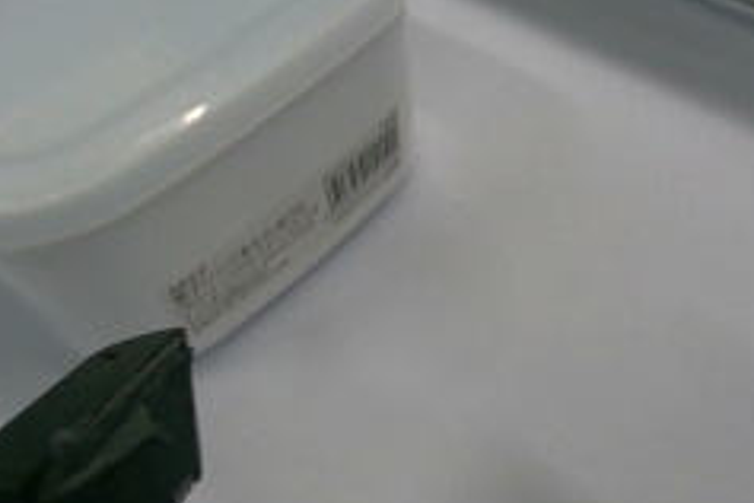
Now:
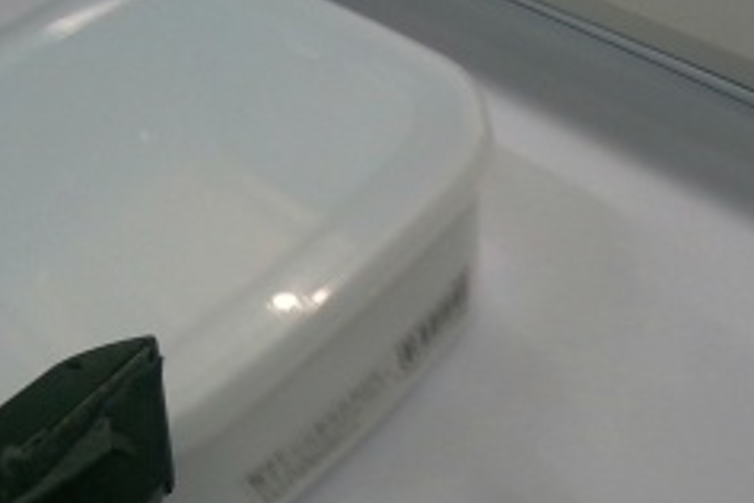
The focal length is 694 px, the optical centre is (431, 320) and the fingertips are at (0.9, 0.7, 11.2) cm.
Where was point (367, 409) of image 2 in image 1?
[295, 245]
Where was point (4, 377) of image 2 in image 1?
out of view
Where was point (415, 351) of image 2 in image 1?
[344, 193]
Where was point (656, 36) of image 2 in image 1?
out of view
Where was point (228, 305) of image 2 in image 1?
[137, 103]
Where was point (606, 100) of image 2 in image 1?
out of view
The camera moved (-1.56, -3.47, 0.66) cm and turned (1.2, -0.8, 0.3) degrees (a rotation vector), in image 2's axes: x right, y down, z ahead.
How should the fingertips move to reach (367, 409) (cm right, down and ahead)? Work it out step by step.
Same point in image 1: (295, 245)
Lens distortion: small
With the camera's turn undone = (295, 245) rotated by (-1.2, 0.8, -0.3) degrees = (305, 261)
Shift in y = 261 - 409 = -148 px
Pixels from centre = 261 - 320 = -59 px
Depth = (focal length * move down - pixels from centre * move ahead) / shift = (694 * (-3.47) - (-59) * 0.66) / (-148) = (-2408.18 - (-38.94)) / (-148) = -2369.24 / (-148) = 16.0 cm
Right of the camera = (x - centre x) * depth / focal length = (367 - 431) * 16.0 / 694 = -1.5 cm
Down from the camera = (y - centre y) * depth / focal length = (409 - 320) * 16.0 / 694 = 2.1 cm
From the fingertips = (right, down, depth) - fingertips = (-1.5, 2.1, 16.0) - (0.9, 0.7, 11.2) = (-2.4, 1.4, 4.8) cm
Between the fingers? no
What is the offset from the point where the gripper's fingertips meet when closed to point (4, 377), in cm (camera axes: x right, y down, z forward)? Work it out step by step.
Same point in image 1: out of view, so can't triangulate
Estimated depth ~ 11.6 cm
Right of the camera = (x - centre x) * depth / focal length = (4 - 431) * 11.6 / 694 = -7.1 cm
Down from the camera = (y - centre y) * depth / focal length = (377 - 320) * 11.6 / 694 = 1.0 cm
From the fingertips = (right, down, depth) - fingertips = (-7.1, 1.0, 11.6) - (0.9, 0.7, 11.2) = (-8.0, 0.3, 0.4) cm
Between the fingers? no
